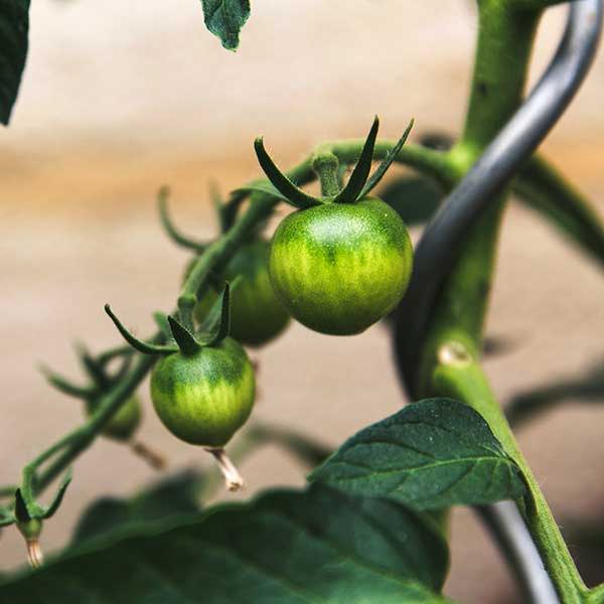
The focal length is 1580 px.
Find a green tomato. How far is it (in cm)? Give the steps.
Position in the image: (341, 265)
Opposite edges: (275, 289), (410, 240)
Apparent size = √((410 - 275)² + (289 - 240)²) = 144 px
True size ≈ 2.5 cm
Depth = focal length · true size / apparent size = 1580 · 2.5 / 144 = 27.4 cm
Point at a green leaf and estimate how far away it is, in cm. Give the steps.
Position in the image: (425, 459)
Opposite edges: (316, 469), (517, 467)
Apparent size = √((517 - 316)² + (469 - 467)²) = 201 px
True size ≈ 3.5 cm
Depth = focal length · true size / apparent size = 1580 · 3.5 / 201 = 27.5 cm
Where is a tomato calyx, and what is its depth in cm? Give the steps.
Position in the image: (340, 196)
Opposite edges: (238, 190), (395, 158)
Apparent size = √((395 - 238)² + (190 - 158)²) = 160 px
True size ≈ 2.8 cm
Depth = focal length · true size / apparent size = 1580 · 2.8 / 160 = 27.6 cm
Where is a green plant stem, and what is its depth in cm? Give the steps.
Position in the image: (191, 296)
Opposite edges: (22, 477), (394, 142)
Apparent size = √((394 - 22)² + (477 - 142)²) = 501 px
True size ≈ 9.7 cm
Depth = focal length · true size / apparent size = 1580 · 9.7 / 501 = 30.6 cm
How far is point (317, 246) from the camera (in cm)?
27.5
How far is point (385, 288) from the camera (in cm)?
27.7
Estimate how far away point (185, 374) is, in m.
0.286
